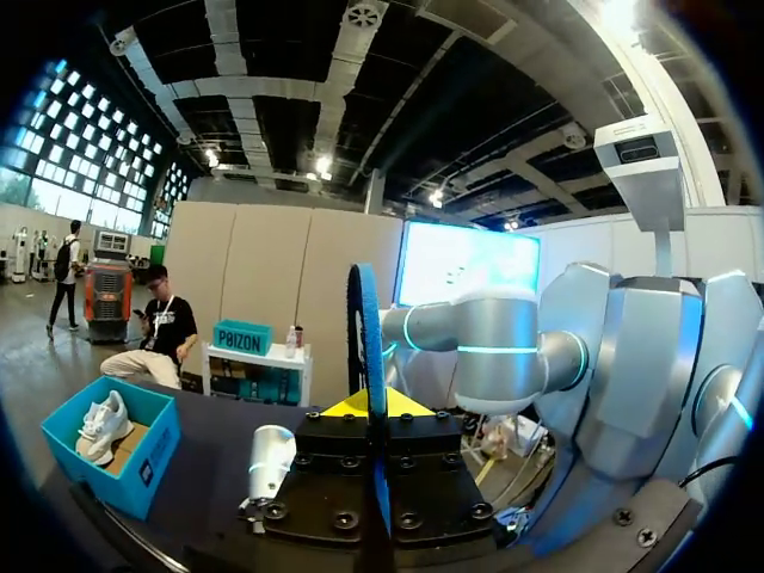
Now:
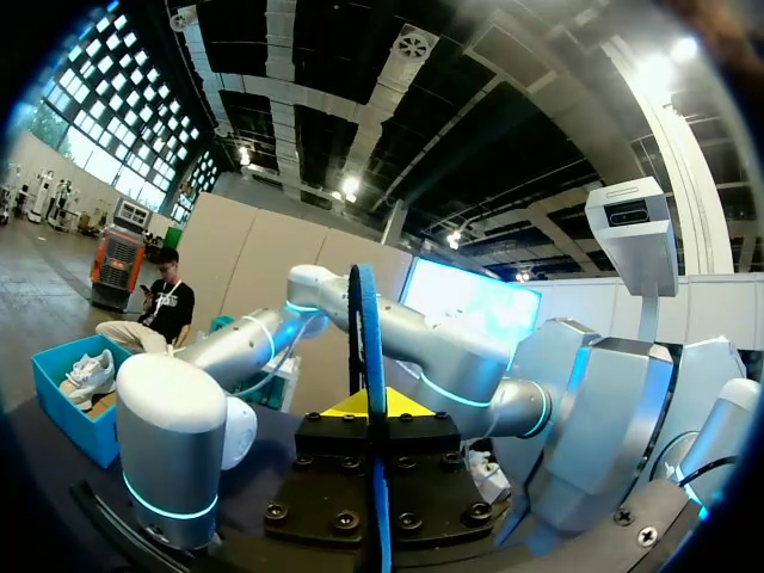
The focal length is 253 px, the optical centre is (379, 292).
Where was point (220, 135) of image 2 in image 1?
[183, 143]
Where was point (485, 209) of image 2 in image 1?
[462, 164]
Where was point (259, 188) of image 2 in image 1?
[233, 185]
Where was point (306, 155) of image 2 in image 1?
[273, 143]
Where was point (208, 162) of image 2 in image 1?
[177, 173]
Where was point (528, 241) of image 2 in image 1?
[511, 190]
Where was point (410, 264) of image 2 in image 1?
[402, 229]
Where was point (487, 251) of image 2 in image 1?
[472, 205]
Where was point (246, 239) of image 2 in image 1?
[230, 238]
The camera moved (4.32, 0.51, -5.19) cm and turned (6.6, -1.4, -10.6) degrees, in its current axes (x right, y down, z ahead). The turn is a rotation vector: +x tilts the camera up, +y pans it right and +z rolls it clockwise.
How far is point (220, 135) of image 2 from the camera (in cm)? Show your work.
Match in image 1: (183, 143)
Lens distortion: too large to triangulate
Estimated depth ≈ 533.7 cm
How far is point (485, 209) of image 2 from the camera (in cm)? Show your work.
Match in image 1: (462, 164)
Lens distortion: too large to triangulate
Estimated depth ≈ 591.0 cm
